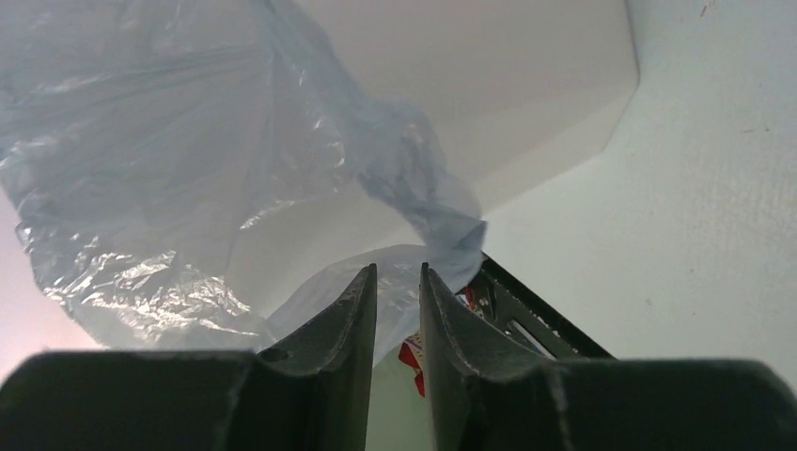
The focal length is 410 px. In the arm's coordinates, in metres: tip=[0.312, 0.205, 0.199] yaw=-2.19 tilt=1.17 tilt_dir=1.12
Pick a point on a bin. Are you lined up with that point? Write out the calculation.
Bin: pixel (526, 84)
Spot straight below the gripper: (762, 126)
Error right in the image ~ -0.070 m
Error up in the image ~ -0.003 m
Image right, in the arm's axes = (cos(yaw), sin(yaw)) = (cos(-2.19), sin(-2.19)) = (-0.580, -0.814)
Image up, in the arm's axes = (-sin(yaw), cos(yaw)) = (0.814, -0.580)
Move = error right * image right + error up * image up = -0.070 * (-0.580, -0.814) + (-0.003) * (0.814, -0.580) = (0.038, 0.059) m
Target = tip + move = (0.312, 0.205) + (0.038, 0.059) = (0.350, 0.264) m
Distance to move = sqrt(0.038**2 + 0.059**2) = 0.070 m
Lined up (within 0.02 m)? 0.070 >= 0.02, so no
